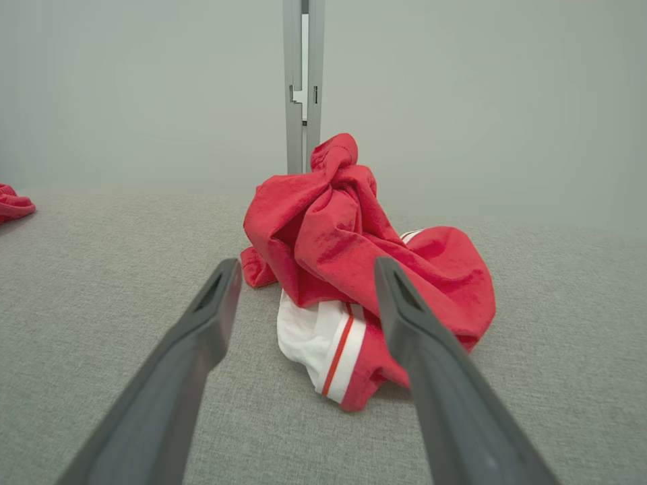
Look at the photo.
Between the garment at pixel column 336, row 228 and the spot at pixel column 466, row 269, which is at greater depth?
The spot at pixel column 466, row 269.
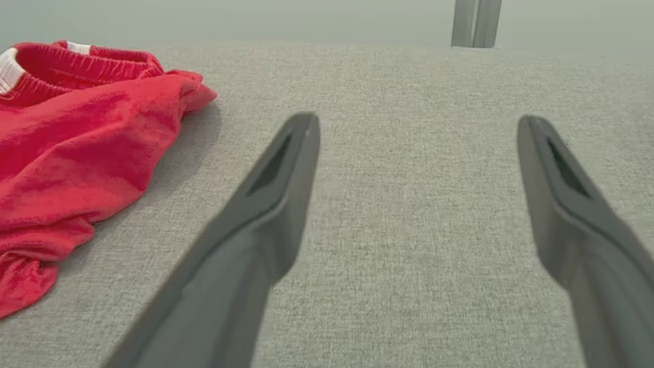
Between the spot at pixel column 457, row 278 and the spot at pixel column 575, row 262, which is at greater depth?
The spot at pixel column 457, row 278.
